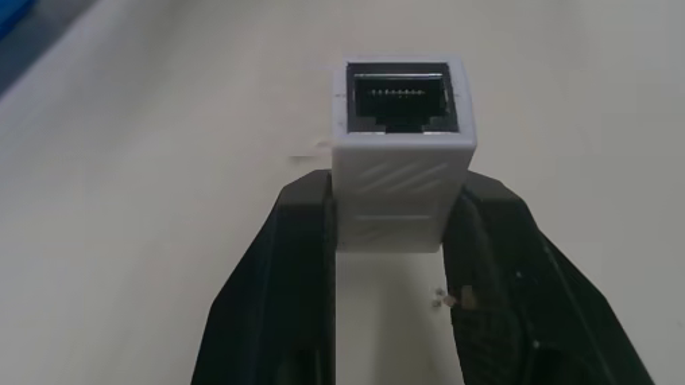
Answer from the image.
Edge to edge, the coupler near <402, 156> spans 2.0 centimetres.
